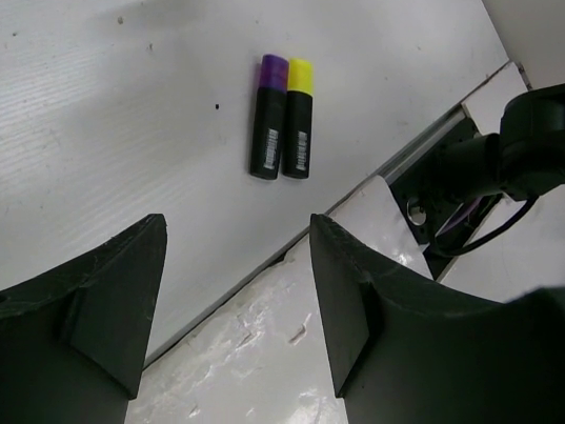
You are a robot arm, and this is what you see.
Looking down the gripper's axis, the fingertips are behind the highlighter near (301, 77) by 8.2 in.
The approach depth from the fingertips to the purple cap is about 8.1 in.
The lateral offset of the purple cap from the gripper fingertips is 1.0 in right.
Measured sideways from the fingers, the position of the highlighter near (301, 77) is 2.0 in right.
